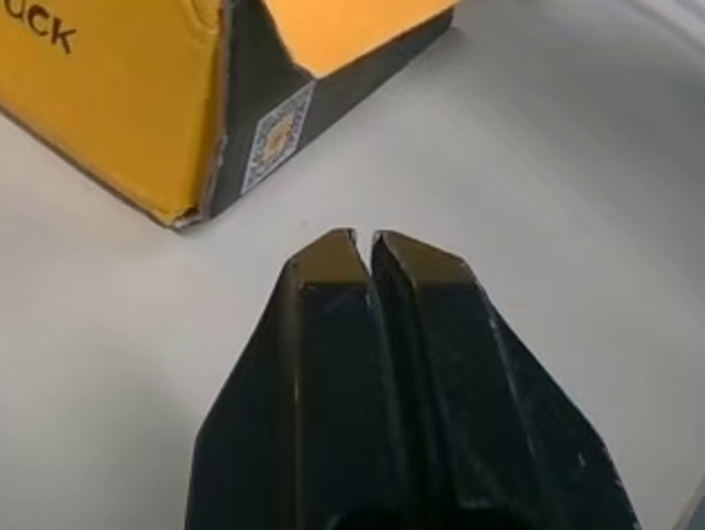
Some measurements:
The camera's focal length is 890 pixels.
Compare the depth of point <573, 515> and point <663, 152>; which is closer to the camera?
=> Point <573, 515>.
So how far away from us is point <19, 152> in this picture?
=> Approximately 20.9 cm.
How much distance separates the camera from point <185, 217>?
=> Approximately 20.5 cm.
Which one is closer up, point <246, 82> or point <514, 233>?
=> Point <246, 82>.
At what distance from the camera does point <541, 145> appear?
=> Approximately 27.0 cm.
